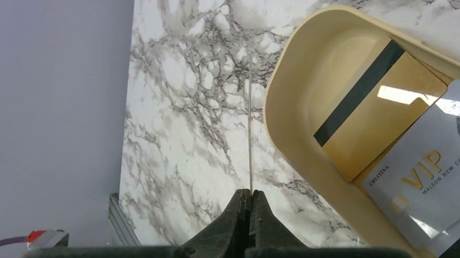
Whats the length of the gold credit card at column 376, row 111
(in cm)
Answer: It's 8.4 centimeters long.
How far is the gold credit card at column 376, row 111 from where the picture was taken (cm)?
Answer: It's 18.6 centimeters away.
